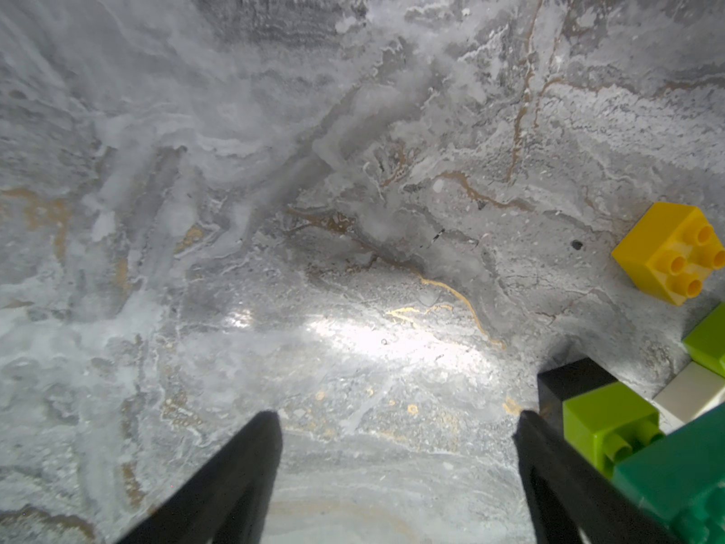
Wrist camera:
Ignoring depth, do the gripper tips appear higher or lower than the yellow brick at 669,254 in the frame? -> Lower
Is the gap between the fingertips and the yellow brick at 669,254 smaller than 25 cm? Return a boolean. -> True
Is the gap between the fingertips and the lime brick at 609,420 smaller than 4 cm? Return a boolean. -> False
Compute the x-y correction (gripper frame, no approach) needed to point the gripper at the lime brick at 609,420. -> Right 8.6 cm, then down 2.3 cm
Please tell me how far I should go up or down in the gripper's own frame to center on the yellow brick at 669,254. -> Up 3.0 cm
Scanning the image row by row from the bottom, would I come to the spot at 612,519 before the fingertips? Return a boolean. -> True
